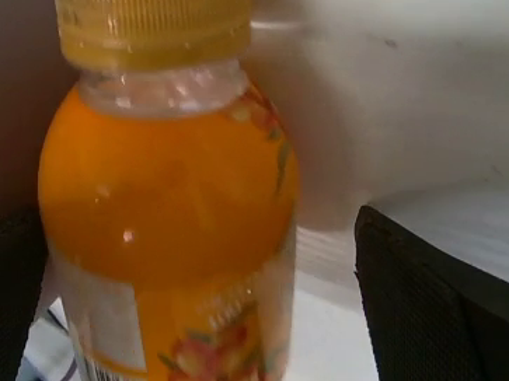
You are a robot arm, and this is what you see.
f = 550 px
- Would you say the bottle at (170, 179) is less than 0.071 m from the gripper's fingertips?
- Yes.
